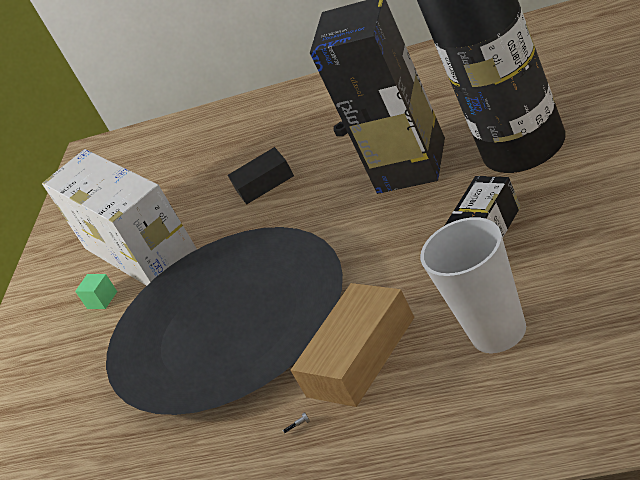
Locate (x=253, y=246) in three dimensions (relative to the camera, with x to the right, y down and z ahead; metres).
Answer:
(-0.069, 0.007, 1.424)

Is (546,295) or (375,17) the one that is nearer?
(546,295)

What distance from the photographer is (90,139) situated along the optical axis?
1.772 meters

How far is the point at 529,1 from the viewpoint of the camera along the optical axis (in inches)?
67.59

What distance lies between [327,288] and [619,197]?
11.34 inches

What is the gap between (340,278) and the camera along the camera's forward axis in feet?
4.325

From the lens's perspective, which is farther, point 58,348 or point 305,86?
point 305,86

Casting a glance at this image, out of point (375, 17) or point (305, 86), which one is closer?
point (375, 17)

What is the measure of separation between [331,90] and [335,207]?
5.72 inches

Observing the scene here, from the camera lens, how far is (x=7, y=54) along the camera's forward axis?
3.973 m

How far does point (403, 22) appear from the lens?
1.758 metres

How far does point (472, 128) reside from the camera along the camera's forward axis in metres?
1.357

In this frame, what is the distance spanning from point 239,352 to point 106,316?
20.7cm

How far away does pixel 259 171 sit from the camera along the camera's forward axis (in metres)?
1.509

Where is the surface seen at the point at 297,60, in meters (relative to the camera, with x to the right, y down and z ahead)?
(-0.030, -0.238, 1.815)

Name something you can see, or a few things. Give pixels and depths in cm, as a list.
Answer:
- block (96, 291): 145.6 cm
- cup (478, 286): 112.5 cm

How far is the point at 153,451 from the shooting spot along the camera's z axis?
1.262 meters

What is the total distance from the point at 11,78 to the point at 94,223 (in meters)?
2.497
